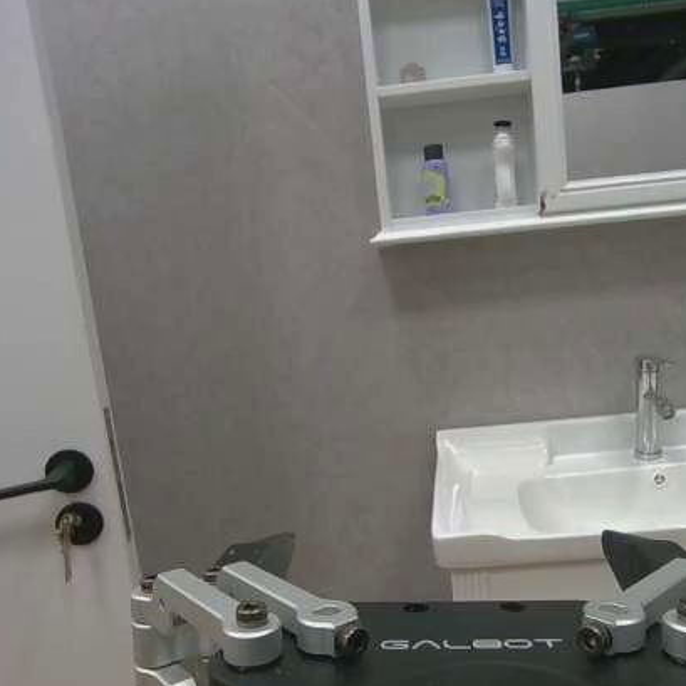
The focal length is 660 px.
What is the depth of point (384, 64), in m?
0.12
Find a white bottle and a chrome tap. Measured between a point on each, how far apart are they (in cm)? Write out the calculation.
White bottle: pixel (504, 150), depth ≈ 12.3 cm
Chrome tap: pixel (653, 405), depth ≈ 12.5 cm
Difference in the image plane ≈ 5.6 cm
Depth difference = 12.5 - 12.3 = 0.2 cm
Straight-line distance = sqrt(difference in the image plane^2 + depth difference^2) = sqrt(5.6^2 + 0.2^2) = 5.6 cm
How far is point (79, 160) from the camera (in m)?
0.13
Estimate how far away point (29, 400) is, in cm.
9.9
